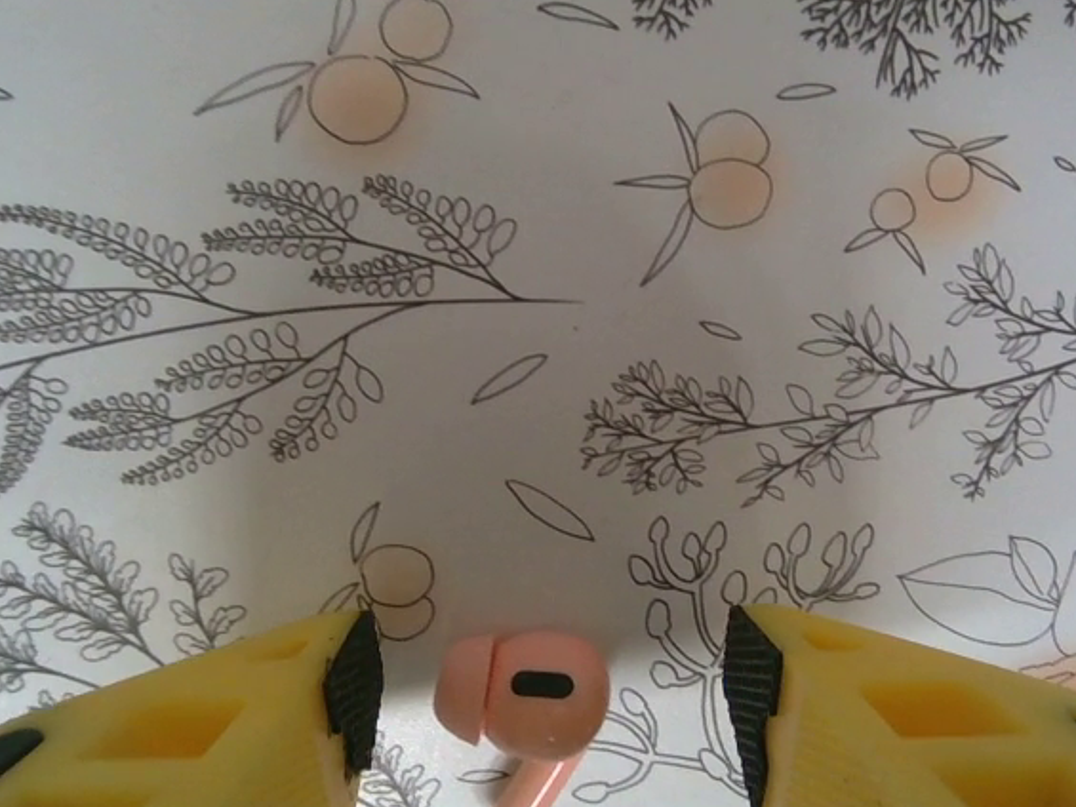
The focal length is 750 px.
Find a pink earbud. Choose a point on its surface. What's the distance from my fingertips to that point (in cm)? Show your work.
Where the fingertips would meet: pixel (555, 642), depth ≈ 9.3 cm
Pink earbud: pixel (530, 691), depth ≈ 8.9 cm
Forward = object depth - fingertip depth = 8.9 - 9.3 = -0.4 cm
Right of the fingertips ≈ -0.3 cm
Down from the fingertips ≈ 0.4 cm
Total distance = √(forward² + right² + down²) = √((-0.4)² + (-0.3)² + 0.4²) = 0.6 cm
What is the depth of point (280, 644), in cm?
8.0
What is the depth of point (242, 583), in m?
0.095
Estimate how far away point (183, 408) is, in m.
0.091
